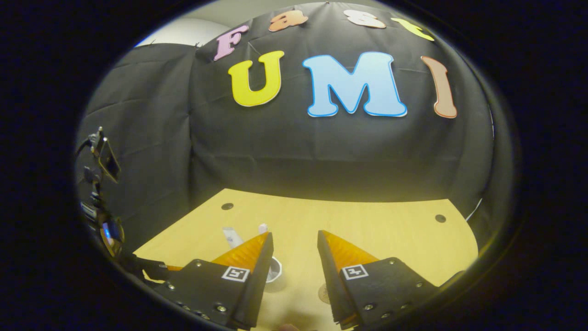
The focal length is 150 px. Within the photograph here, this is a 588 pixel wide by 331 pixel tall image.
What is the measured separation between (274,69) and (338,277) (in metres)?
0.753

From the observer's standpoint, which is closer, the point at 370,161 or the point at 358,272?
the point at 358,272

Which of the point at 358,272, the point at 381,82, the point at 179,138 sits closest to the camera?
the point at 358,272

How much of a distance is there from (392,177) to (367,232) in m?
0.264

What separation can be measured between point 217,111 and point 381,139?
0.812m

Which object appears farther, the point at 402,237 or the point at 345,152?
the point at 345,152

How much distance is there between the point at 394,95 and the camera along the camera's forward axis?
0.362 m

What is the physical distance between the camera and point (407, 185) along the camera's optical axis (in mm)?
461

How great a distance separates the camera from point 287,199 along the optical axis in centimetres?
59.7

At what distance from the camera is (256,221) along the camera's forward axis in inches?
18.04

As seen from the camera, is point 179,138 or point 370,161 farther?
point 179,138

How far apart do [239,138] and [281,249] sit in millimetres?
598

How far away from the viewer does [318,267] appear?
27.3 cm

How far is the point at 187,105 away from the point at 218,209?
809mm

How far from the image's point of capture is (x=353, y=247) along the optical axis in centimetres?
10.5

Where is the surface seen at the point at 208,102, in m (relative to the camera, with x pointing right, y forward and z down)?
(-0.509, 0.681, -0.448)

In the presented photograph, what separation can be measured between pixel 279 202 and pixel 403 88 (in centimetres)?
68.7

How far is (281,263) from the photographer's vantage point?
292mm

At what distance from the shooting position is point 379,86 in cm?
37.6

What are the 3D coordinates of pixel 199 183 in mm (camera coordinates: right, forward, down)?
(-655, 855, 104)

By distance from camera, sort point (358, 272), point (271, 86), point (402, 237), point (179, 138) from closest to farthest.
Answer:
point (358, 272), point (402, 237), point (271, 86), point (179, 138)

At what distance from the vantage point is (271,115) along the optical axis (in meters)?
0.601

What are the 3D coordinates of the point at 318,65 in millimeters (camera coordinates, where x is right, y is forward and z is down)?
(93, 446, -467)
